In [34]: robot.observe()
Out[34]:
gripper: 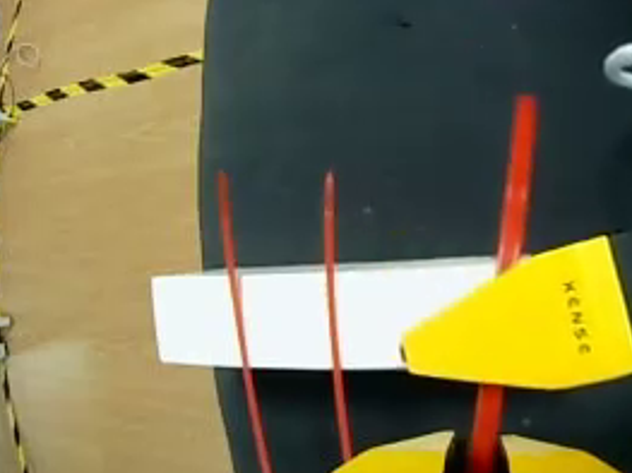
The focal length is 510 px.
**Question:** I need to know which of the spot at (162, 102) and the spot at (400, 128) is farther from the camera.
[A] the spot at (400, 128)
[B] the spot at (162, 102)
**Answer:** B

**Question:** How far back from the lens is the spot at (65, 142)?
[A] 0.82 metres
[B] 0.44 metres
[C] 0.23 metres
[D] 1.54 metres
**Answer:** D

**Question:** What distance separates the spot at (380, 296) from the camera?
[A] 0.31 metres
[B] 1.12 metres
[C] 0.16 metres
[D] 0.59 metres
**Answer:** A

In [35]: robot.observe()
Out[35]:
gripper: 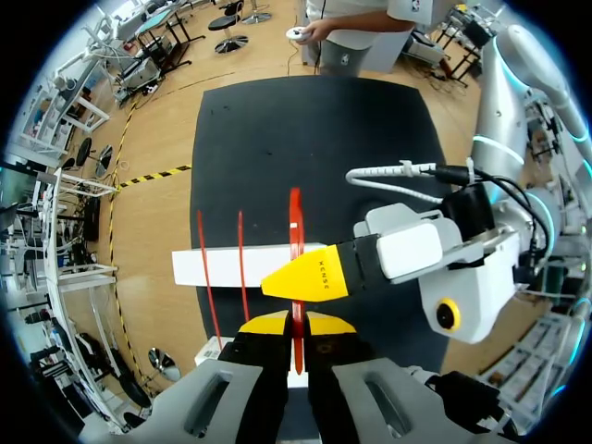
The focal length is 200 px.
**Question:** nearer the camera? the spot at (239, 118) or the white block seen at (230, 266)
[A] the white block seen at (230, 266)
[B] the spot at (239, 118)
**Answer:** A

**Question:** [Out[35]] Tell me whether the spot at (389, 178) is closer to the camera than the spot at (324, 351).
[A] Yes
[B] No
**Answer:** B

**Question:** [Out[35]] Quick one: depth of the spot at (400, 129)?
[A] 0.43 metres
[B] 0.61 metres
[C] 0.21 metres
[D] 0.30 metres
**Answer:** A

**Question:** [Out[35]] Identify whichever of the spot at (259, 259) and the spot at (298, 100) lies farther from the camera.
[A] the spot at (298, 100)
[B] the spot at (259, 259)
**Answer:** A

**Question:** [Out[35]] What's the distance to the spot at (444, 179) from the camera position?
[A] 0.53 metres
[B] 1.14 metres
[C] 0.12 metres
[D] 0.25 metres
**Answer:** C

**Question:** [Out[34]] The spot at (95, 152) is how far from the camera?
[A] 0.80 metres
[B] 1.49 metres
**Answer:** B

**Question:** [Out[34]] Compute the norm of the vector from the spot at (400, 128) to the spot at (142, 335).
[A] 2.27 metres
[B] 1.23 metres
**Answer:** B

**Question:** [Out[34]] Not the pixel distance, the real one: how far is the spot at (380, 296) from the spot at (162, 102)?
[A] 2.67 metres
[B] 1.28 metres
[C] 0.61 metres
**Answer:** B

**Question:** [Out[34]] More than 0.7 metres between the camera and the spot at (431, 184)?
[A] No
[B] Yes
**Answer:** A

